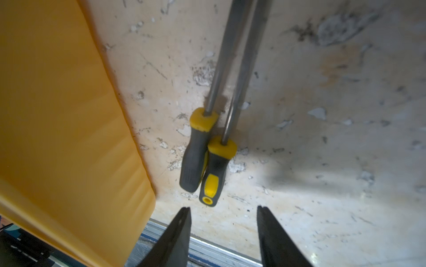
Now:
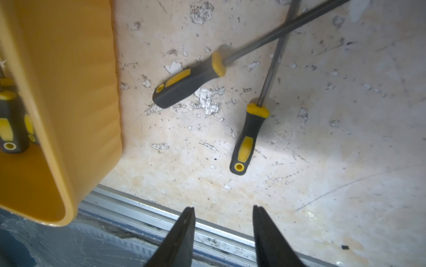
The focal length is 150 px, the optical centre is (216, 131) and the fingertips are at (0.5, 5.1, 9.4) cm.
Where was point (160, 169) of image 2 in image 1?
[193, 212]
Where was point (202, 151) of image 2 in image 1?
[232, 203]
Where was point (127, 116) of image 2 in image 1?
[153, 170]
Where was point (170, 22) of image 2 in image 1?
[173, 87]
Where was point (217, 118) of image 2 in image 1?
[244, 175]
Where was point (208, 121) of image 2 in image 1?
[234, 178]
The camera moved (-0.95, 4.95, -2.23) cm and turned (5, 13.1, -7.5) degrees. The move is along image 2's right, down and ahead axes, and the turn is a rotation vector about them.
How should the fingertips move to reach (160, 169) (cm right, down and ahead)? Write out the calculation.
Match in image 1: (193, 212)
Lens distortion: small
Without the rotation = (193, 212) rotated by (-5, -13.1, 7.5) degrees = (141, 230)
Parallax in y = 230 − 169 = 61 px
Pixels from centre = 230 − 131 = 99 px
Depth = (focal length × move down − pixels from centre × move ahead) ÷ parallax = (150 × 4.95 − 99 × (-2.23)) ÷ 61 = (742.5 − (-220.77)) ÷ 61 = 963.27 ÷ 61 = 15.8 cm
Right of the camera ≈ -6.0 cm
Down from the camera ≈ 3.7 cm
From the fingertips = (right, down, depth) − fingertips = (-6.0, 3.7, 15.8) − (0.5, 5.1, 9.4) = (-6.5, -1.4, 6.4) cm
If I closed now, would that point be between the fingertips? no
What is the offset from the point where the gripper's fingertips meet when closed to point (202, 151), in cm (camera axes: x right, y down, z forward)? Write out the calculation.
Match in image 1: (232, 203)
Lens distortion: small
Without the rotation = (232, 203) rotated by (-5, -13.1, 7.5) degrees = (187, 220)
Parallax in y = 220 − 151 = 69 px
Pixels from centre = 220 − 131 = 89 px
Depth = (focal length × move down − pixels from centre × move ahead) ÷ parallax = (150 × 4.95 − 89 × (-2.23)) ÷ 69 = (742.5 − (-198.47)) ÷ 69 = 940.97 ÷ 69 = 13.6 cm
Right of the camera ≈ -1.4 cm
Down from the camera ≈ 1.7 cm
From the fingertips = (right, down, depth) − fingertips = (-1.4, 1.7, 13.6) − (0.5, 5.1, 9.4) = (-1.9, -3.4, 4.2) cm
If I closed now, would that point be between the fingertips? no
